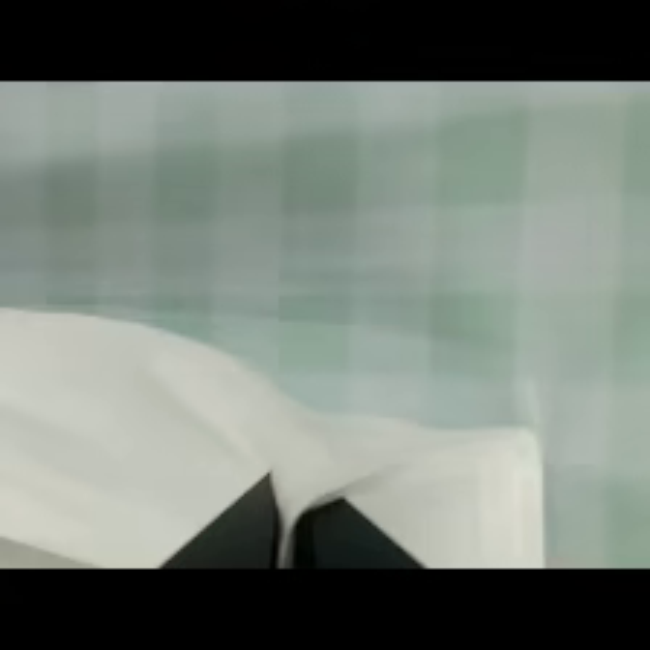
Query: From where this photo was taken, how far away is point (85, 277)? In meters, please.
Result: ~0.409 m
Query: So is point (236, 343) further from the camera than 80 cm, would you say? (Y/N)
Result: N
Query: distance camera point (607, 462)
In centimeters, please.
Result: ~30.0 cm
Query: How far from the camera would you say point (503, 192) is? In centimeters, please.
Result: ~31.2 cm
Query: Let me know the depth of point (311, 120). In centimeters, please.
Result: ~34.7 cm
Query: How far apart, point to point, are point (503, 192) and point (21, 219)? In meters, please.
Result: ~0.294 m
